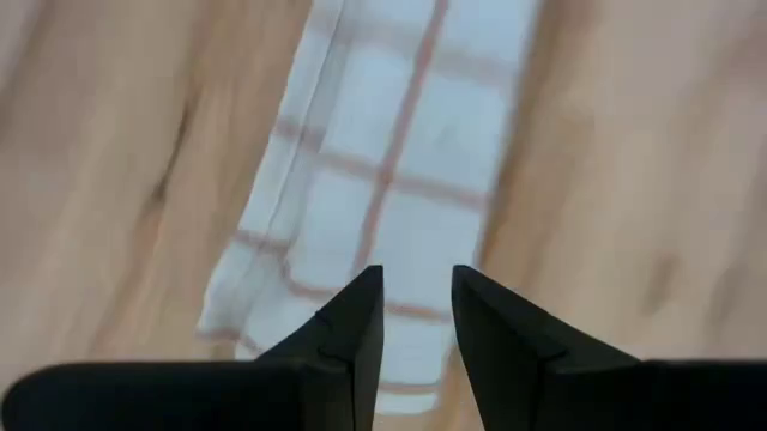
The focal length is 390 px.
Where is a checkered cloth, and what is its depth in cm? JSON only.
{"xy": [374, 186], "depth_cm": 22.1}
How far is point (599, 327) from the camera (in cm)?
24.2
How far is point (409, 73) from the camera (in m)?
0.225
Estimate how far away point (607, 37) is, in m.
0.245
